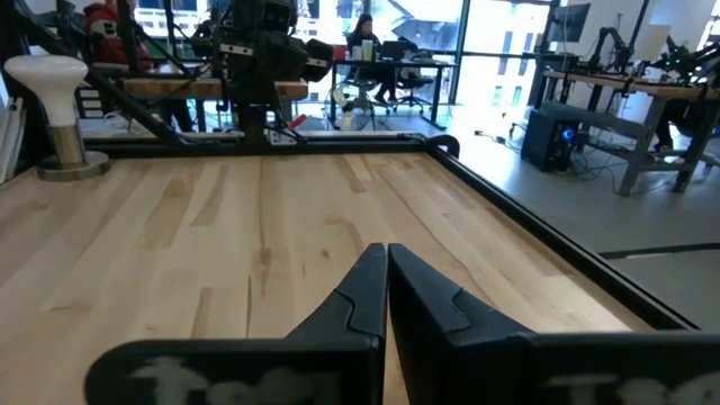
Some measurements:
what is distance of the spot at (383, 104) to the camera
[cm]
Roughly 406.6 cm.
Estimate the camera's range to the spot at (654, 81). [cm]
Roughly 276.4 cm.
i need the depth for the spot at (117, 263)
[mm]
Roughly 379 mm.
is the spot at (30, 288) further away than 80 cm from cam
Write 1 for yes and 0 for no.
0
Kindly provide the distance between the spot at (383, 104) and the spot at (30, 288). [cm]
Roughly 394.3 cm.
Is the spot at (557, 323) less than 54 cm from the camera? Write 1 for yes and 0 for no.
1
